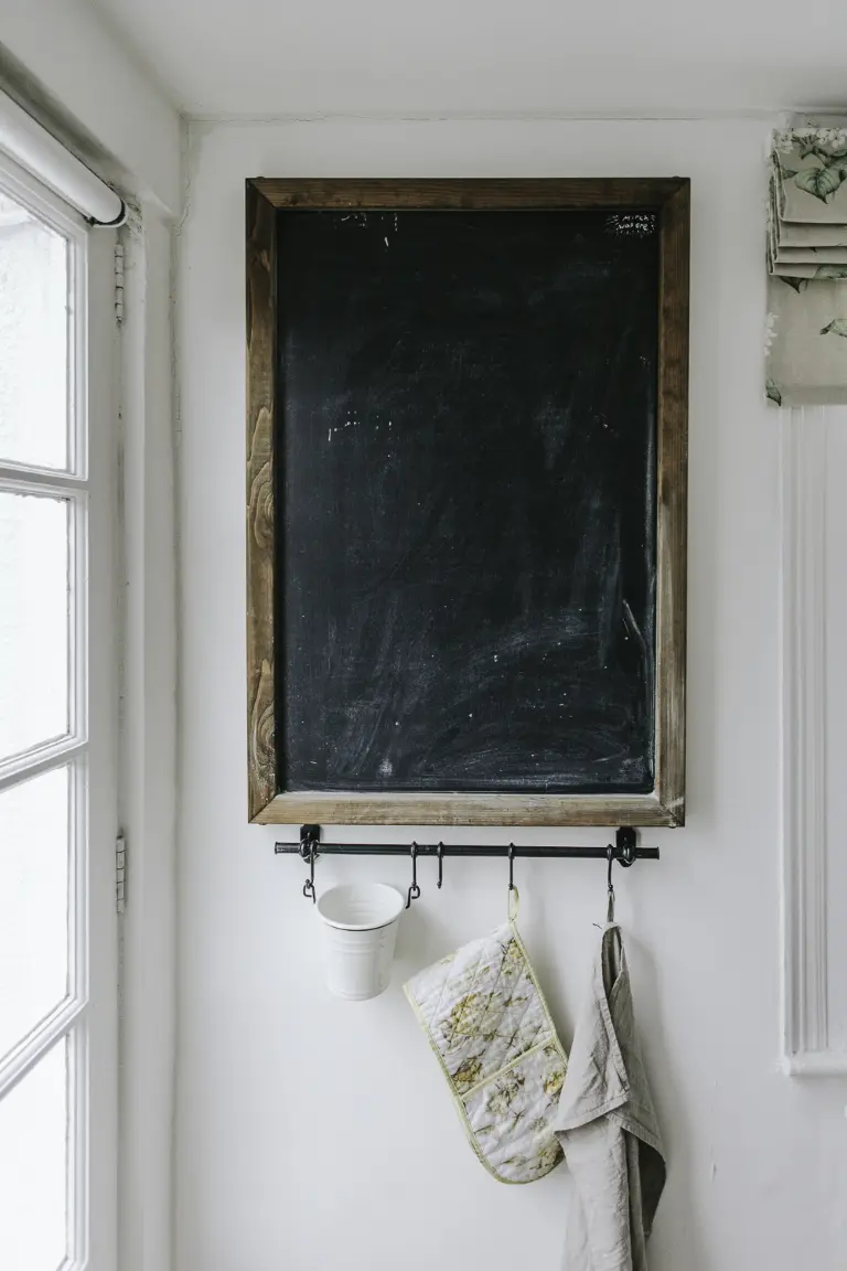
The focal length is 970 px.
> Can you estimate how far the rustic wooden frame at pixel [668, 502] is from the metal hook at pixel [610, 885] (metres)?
0.51
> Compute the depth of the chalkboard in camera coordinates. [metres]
1.26
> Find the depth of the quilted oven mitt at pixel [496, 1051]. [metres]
1.25
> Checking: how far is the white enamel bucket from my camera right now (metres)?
1.20
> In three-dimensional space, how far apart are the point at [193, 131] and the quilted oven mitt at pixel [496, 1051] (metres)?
1.27
